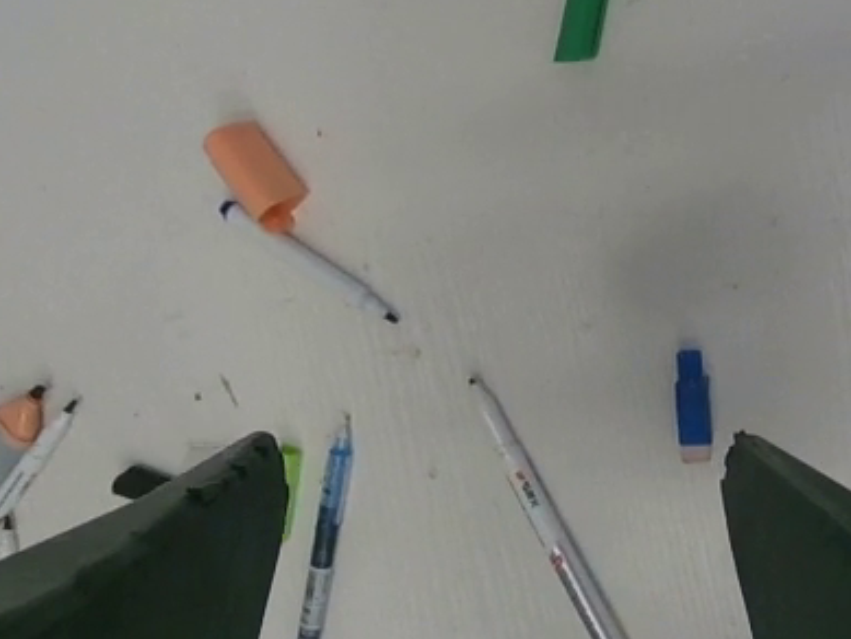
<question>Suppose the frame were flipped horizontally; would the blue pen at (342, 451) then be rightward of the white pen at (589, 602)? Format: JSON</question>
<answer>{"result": "yes"}</answer>
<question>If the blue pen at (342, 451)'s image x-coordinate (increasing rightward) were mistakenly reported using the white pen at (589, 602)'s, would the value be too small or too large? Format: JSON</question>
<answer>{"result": "too large"}</answer>
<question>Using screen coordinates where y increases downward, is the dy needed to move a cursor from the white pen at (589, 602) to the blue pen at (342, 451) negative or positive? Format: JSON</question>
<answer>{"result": "negative"}</answer>
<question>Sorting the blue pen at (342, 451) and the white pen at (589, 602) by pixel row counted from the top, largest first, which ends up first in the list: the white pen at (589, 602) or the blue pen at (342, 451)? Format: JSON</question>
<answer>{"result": "the white pen"}</answer>
